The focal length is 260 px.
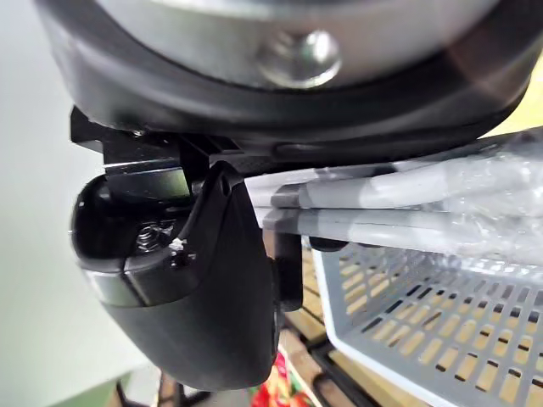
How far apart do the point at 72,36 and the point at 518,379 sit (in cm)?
33.1

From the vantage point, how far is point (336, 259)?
265mm

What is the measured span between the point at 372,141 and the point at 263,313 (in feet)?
0.20

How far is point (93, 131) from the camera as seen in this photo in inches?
2.45

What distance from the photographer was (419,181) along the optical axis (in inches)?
2.53

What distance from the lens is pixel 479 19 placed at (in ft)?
0.14

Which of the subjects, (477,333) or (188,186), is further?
(477,333)

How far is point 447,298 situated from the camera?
276 mm

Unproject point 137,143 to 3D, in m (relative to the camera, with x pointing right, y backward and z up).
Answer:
(-0.033, -0.061, 0.015)

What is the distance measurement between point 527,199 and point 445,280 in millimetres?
302

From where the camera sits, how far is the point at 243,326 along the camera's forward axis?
7.1 centimetres

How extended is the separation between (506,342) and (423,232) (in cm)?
23.7

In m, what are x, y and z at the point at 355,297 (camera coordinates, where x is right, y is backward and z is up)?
(0.088, -0.285, -0.100)

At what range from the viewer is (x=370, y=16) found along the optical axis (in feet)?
0.13

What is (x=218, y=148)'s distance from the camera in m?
0.07

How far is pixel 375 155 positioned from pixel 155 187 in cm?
5.8

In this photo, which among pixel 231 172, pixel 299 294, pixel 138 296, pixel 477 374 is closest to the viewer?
pixel 138 296

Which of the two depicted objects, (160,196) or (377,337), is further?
(377,337)

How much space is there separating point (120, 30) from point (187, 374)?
0.08m

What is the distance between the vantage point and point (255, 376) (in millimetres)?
82

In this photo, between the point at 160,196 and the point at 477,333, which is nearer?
the point at 160,196

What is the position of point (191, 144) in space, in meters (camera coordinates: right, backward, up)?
(-0.022, -0.064, 0.016)

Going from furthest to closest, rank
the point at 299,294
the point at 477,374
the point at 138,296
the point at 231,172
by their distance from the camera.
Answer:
the point at 477,374, the point at 299,294, the point at 231,172, the point at 138,296
